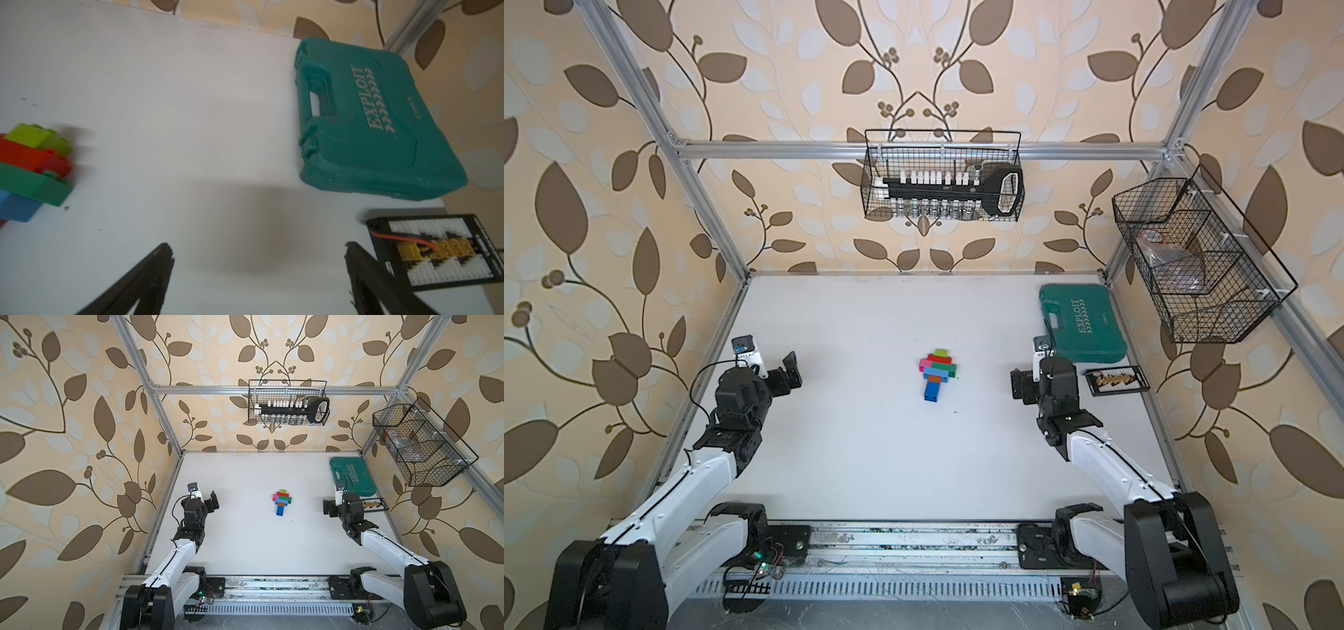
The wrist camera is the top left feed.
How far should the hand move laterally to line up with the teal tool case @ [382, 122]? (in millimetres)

164 millimetres to the right

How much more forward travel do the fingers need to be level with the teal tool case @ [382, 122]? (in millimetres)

161 millimetres

